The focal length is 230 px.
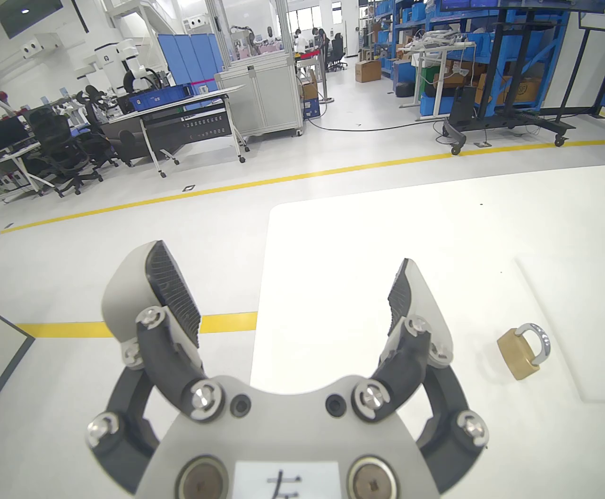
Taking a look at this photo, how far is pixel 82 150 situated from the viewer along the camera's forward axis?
9.019 feet

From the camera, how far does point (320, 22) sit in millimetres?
4670

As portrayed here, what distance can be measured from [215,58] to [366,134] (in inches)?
101.63

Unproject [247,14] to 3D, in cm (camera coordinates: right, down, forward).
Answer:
(-67.3, -343.1, 307.2)

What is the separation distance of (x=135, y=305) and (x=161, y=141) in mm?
2903

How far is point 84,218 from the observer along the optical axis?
2.151m

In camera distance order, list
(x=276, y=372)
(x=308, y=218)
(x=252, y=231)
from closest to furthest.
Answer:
(x=276, y=372) → (x=308, y=218) → (x=252, y=231)

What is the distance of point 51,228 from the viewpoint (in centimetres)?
214.4

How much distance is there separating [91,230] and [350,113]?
3.238 m

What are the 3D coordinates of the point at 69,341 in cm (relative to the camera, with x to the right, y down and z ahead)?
(-120.6, 49.1, 113.3)

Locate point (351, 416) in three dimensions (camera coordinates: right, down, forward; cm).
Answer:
(1.5, 4.4, 5.8)

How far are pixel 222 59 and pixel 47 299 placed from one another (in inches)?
136.84

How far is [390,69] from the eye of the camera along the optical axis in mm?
4158

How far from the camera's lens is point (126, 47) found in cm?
227.0

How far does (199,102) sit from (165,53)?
1.647 meters

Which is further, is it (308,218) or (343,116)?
(343,116)

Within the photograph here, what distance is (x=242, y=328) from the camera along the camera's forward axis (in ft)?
3.335

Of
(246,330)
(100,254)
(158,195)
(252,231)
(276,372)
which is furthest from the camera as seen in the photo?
(158,195)

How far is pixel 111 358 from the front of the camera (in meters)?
1.027

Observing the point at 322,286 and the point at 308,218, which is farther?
the point at 308,218

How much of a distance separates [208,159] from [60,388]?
2.374 metres

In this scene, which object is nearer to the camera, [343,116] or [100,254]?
[100,254]

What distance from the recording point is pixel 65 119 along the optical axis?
96.87 inches
